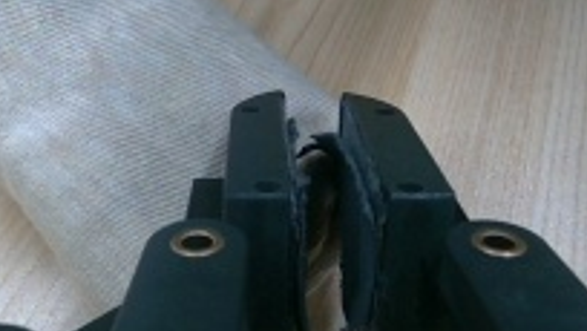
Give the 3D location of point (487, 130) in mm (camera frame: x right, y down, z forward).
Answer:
(43, -8, 141)

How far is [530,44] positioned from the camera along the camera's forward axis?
0.511ft

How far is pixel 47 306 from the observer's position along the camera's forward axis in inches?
4.51

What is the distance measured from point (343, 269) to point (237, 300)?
0.034m

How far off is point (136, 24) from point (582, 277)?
0.095 m

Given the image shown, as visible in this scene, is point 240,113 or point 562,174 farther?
point 562,174

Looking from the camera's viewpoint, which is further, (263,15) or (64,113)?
(263,15)

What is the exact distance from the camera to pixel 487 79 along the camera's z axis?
0.489ft

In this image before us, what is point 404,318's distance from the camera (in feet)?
0.264

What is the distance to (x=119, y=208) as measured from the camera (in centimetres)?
9.4

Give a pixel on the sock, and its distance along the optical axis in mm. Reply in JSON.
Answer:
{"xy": [76, 119], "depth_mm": 94}

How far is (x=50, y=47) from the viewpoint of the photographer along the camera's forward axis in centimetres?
9.4

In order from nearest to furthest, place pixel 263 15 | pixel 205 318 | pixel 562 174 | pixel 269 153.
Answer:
pixel 205 318 < pixel 269 153 < pixel 562 174 < pixel 263 15

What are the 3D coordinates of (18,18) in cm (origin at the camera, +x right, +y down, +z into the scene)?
(-4.2, -2.2, 9.3)

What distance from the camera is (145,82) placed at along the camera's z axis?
0.098 meters

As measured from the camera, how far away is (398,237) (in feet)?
0.253

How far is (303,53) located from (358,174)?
0.070m

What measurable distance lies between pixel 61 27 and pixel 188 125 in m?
0.025
